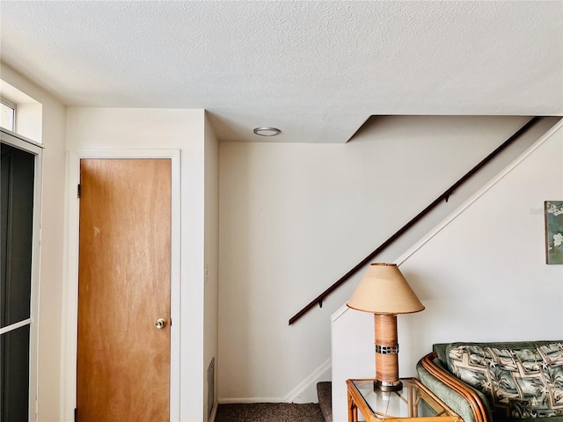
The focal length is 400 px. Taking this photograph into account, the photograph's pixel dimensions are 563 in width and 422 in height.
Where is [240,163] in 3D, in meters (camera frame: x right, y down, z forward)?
(-0.37, -0.43, 3.61)

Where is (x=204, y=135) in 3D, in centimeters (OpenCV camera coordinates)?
(-52, -51, 269)

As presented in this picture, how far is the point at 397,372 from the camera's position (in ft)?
8.15

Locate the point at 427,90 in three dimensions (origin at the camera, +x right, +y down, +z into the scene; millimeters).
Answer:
(862, -716, 2350)

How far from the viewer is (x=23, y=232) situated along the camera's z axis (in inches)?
85.6

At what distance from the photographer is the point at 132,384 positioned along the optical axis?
8.46ft

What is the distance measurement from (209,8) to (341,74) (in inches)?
33.4

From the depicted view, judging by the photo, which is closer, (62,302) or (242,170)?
(62,302)

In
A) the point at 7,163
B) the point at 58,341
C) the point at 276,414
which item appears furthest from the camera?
the point at 276,414

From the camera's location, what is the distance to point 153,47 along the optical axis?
70.7 inches

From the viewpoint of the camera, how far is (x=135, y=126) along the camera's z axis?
2.66 m

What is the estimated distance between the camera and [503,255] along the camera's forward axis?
2.84m

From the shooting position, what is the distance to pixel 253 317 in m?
3.55

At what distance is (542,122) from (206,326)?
350 centimetres

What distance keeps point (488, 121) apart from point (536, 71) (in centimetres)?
166

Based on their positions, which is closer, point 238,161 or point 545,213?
point 545,213

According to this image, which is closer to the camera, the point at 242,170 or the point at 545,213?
the point at 545,213

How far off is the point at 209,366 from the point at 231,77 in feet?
6.82

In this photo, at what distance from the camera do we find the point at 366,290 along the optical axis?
251cm

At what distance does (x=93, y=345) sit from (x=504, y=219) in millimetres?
2955

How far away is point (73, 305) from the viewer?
2.58m

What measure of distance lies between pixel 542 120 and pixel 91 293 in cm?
408

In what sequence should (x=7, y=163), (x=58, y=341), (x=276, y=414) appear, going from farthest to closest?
(x=276, y=414)
(x=58, y=341)
(x=7, y=163)
